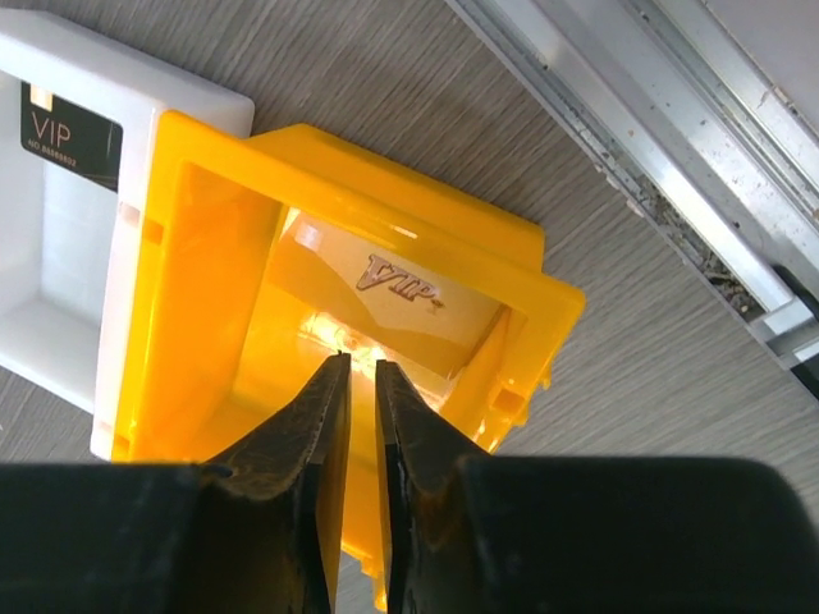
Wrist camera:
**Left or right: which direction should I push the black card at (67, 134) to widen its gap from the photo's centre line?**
left

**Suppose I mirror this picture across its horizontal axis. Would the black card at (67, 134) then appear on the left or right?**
left

